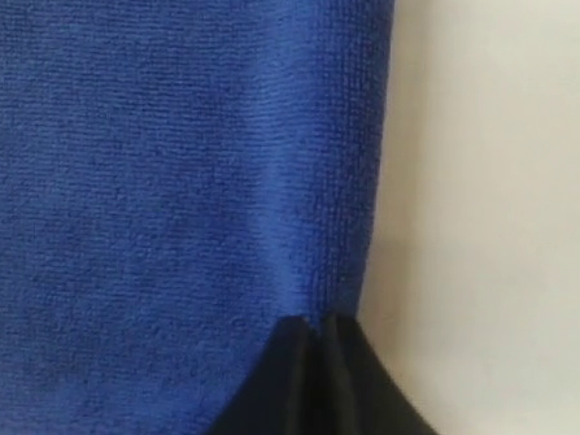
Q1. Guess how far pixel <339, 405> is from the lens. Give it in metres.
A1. Roughly 0.086 metres from the viewpoint.

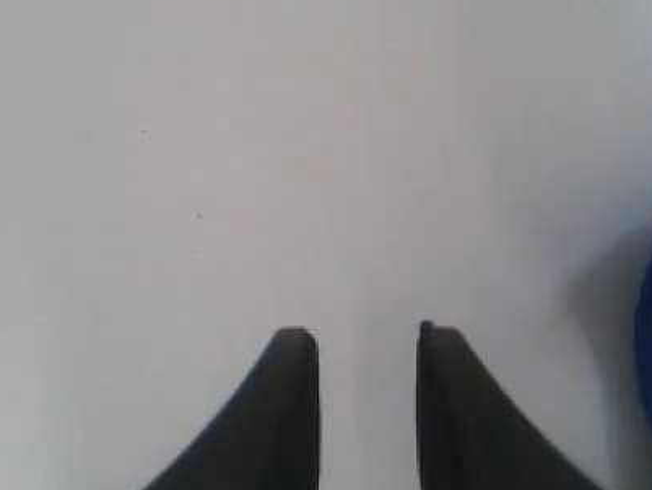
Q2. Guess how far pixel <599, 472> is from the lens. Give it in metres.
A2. Roughly 0.175 metres from the viewpoint.

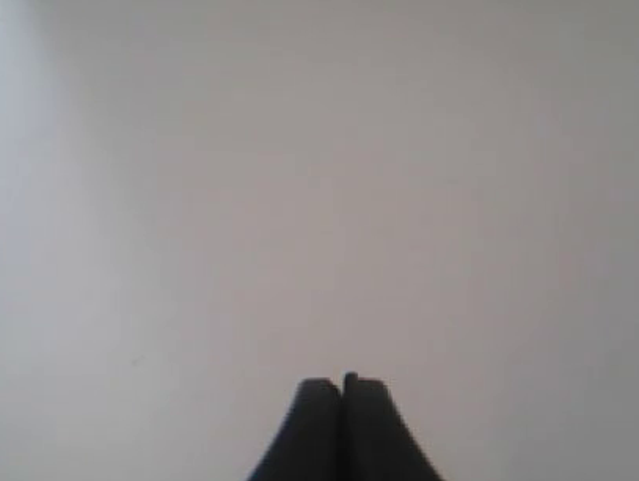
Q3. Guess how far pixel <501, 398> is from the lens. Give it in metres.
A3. Roughly 0.261 metres from the viewpoint.

